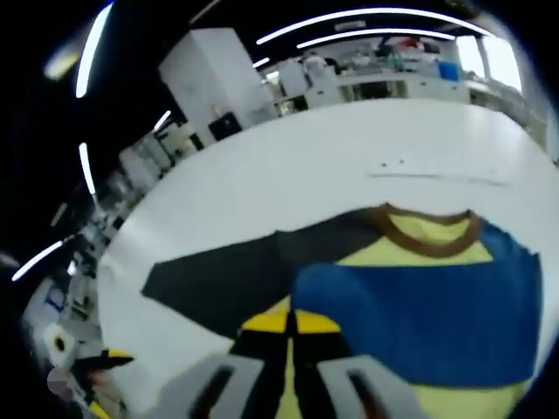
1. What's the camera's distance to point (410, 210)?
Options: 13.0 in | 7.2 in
7.2 in
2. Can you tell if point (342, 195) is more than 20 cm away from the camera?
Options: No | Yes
Yes
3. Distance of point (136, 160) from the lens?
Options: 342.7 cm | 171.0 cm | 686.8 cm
342.7 cm
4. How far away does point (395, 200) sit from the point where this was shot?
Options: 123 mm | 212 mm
212 mm
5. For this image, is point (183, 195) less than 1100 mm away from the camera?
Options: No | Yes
Yes
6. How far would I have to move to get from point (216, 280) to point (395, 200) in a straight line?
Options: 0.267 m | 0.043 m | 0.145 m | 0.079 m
0.267 m
